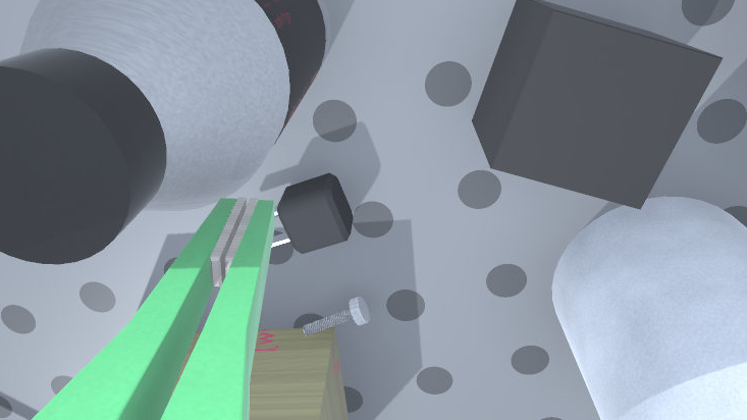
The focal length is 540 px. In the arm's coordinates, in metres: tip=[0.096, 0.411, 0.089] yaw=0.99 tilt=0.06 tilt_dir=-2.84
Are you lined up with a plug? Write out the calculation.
Plug: pixel (314, 214)
Spot straight below the gripper: (316, 89)
Gap right in the picture ~ 0.003 m
Gap up in the picture ~ -0.041 m
Picture right, in the arm's axes = (cos(yaw), sin(yaw)) = (cos(0.99), sin(0.99)) = (0.549, 0.836)
Picture up, in the arm's axes = (-sin(yaw), cos(yaw)) = (-0.836, 0.549)
Move = gap right * picture right + gap up * picture up = 0.003 * (0.549, 0.836) + (-0.041) * (-0.836, 0.549) = (0.036, -0.020) m
New position = tip + move = (0.096, 0.411) + (0.036, -0.020) = (0.132, 0.391) m
Distance to move = sqrt(0.036**2 + (-0.020)**2) = 0.041 m
Lined up (within 0.02 m)? 0.041 >= 0.02, so no
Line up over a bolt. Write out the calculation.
Bolt: pixel (341, 317)
Spot straight below the gripper: (316, 89)
Gap right in the picture ~ 0.014 m
Gap up in the picture ~ -0.100 m
Picture right, in the arm's axes = (cos(yaw), sin(yaw)) = (cos(0.99), sin(0.99)) = (0.549, 0.836)
Picture up, in the arm's axes = (-sin(yaw), cos(yaw)) = (-0.836, 0.549)
Move = gap right * picture right + gap up * picture up = 0.014 * (0.549, 0.836) + (-0.100) * (-0.836, 0.549) = (0.091, -0.043) m
New position = tip + move = (0.096, 0.411) + (0.091, -0.043) = (0.187, 0.368) m
Distance to move = sqrt(0.091**2 + (-0.043)**2) = 0.101 m
Lined up already (within 0.02 m)? 0.101 >= 0.02, so no
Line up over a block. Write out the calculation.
Block: pixel (587, 101)
Spot straight below the gripper: (316, 89)
Gap right in the picture ~ 0.084 m
Gap up in the picture ~ 0.014 m (measured parallel to the ground, though from here the point appears below the landing spot)
Picture right, in the arm's axes = (cos(yaw), sin(yaw)) = (cos(0.99), sin(0.99)) = (0.549, 0.836)
Picture up, in the arm's axes = (-sin(yaw), cos(yaw)) = (-0.836, 0.549)
Move = gap right * picture right + gap up * picture up = 0.084 * (0.549, 0.836) + 0.014 * (-0.836, 0.549) = (0.034, 0.078) m
New position = tip + move = (0.096, 0.411) + (0.034, 0.078) = (0.130, 0.489) m
Distance to move = sqrt(0.034**2 + 0.078**2) = 0.085 m
Lined up already (within 0.02 m)? 0.085 >= 0.02, so no
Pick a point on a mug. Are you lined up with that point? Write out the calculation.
Mug: pixel (676, 314)
Spot straight below the gripper: (316, 89)
Gap right in the picture ~ 0.117 m
Gap up in the picture ~ -0.044 m
Picture right, in the arm's axes = (cos(yaw), sin(yaw)) = (cos(0.99), sin(0.99)) = (0.549, 0.836)
Picture up, in the arm's axes = (-sin(yaw), cos(yaw)) = (-0.836, 0.549)
Move = gap right * picture right + gap up * picture up = 0.117 * (0.549, 0.836) + (-0.044) * (-0.836, 0.549) = (0.101, 0.074) m
New position = tip + move = (0.096, 0.411) + (0.101, 0.074) = (0.197, 0.485) m
Distance to move = sqrt(0.101**2 + 0.074**2) = 0.125 m
Lined up (within 0.02 m)? 0.125 >= 0.02, so no
